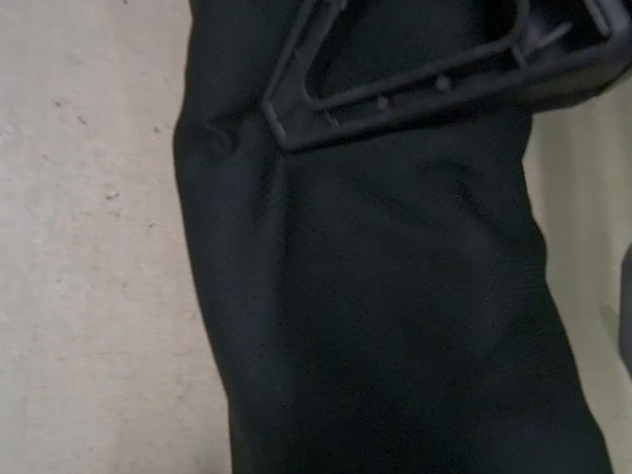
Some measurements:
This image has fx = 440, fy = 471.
In this picture, how far from the camera is point (269, 59)? In mm, please.
124 millimetres

In this picture, how far from the camera is point (99, 333)? In mm, please.
128 millimetres

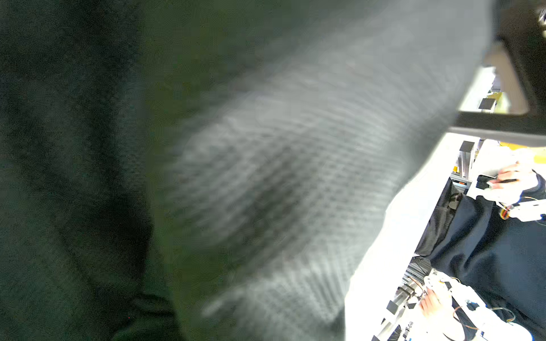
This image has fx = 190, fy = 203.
In this picture, how far from the camera is point (216, 304)? In mm, please.
59 millimetres

In this picture, how far from the camera is point (192, 329)? In mm, please.
59 millimetres

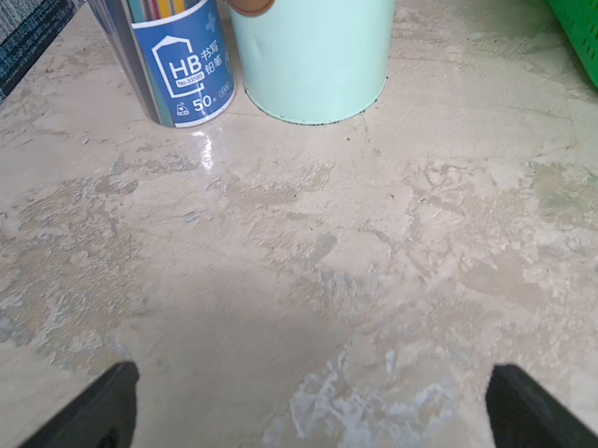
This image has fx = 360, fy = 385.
In this picture, how far from the camera is point (230, 267)? In mm, please.
192 millimetres

In this picture, how far from the camera is point (405, 100)? In mm, please.
240 millimetres

